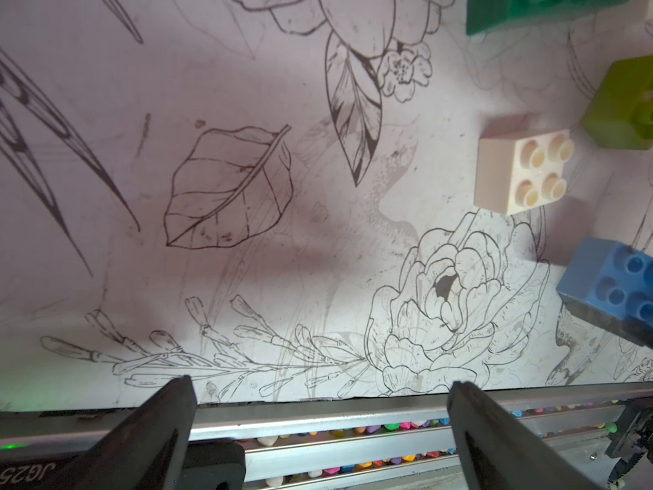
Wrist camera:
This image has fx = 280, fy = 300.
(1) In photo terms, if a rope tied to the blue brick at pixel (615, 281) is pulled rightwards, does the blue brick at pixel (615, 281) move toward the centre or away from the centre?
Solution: away from the centre
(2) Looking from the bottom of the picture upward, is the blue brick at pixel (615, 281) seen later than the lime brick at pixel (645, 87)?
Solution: no
